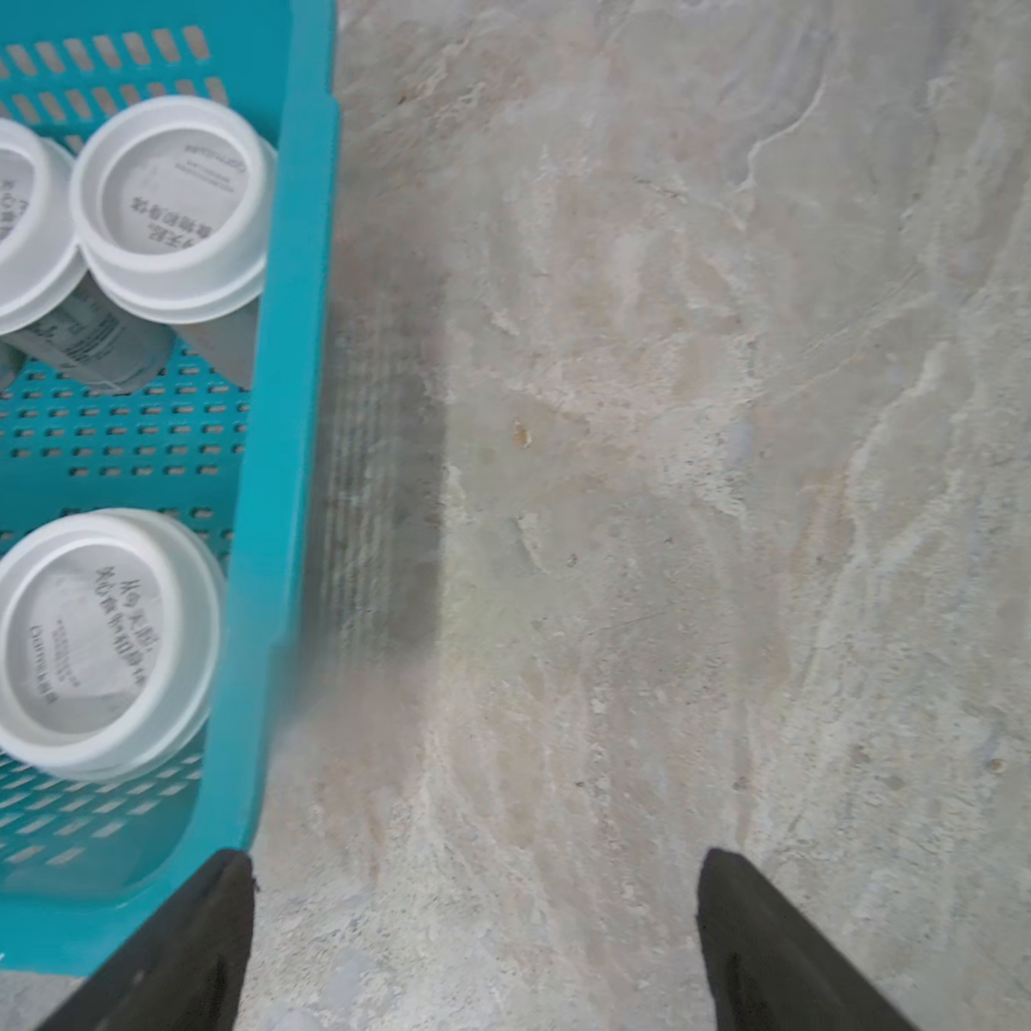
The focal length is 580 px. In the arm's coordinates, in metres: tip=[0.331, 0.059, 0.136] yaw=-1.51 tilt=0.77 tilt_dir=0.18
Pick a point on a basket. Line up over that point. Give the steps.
Basket: at (301, 357)
Going straight down, the gripper lands at: (518, 793)
Gap right in the image ~ -0.046 m
Gap up in the image ~ 0.102 m
Image right, in the arm's axes = (cos(yaw), sin(yaw)) = (cos(-1.51), sin(-1.51)) = (0.061, -0.998)
Image up, in the arm's axes = (-sin(yaw), cos(yaw)) = (0.998, 0.061)
Move = gap right * image right + gap up * image up = -0.046 * (0.061, -0.998) + 0.102 * (0.998, 0.061) = (0.099, 0.052) m
Goal = tip + move = (0.331, 0.059) + (0.099, 0.052) = (0.430, 0.111) m
Length of the move = sqrt(0.099**2 + 0.052**2) = 0.112 m
Lined up already (within 0.02 m)? 0.112 >= 0.02, so no
